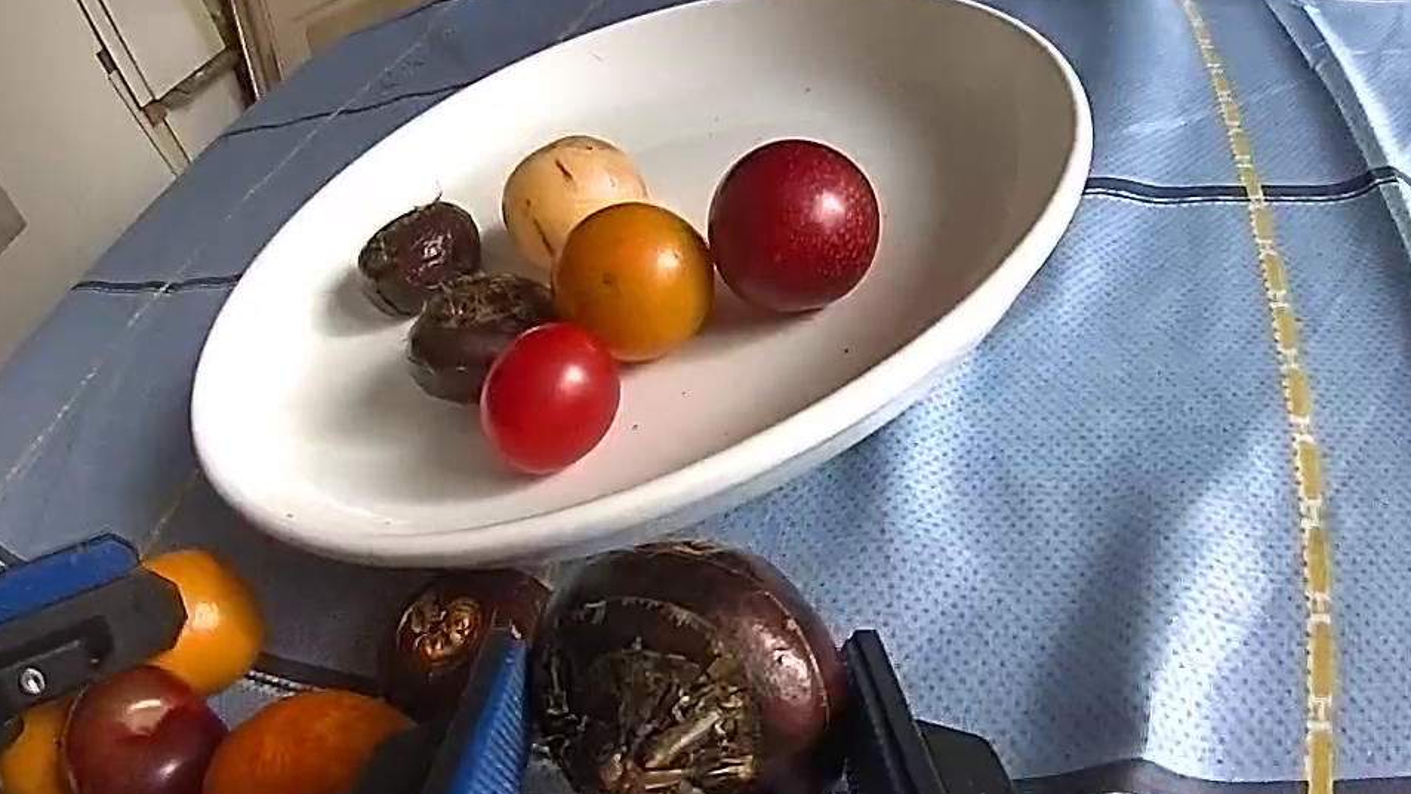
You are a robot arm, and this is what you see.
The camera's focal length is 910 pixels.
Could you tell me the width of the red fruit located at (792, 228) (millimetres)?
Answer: 38 millimetres.
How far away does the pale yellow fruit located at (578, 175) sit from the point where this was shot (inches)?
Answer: 9.5 inches.
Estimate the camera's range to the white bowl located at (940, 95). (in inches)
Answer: 10.1 inches.
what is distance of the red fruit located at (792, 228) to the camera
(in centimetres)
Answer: 19.0 centimetres.
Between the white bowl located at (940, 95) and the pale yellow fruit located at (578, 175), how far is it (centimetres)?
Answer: 11.2 centimetres.
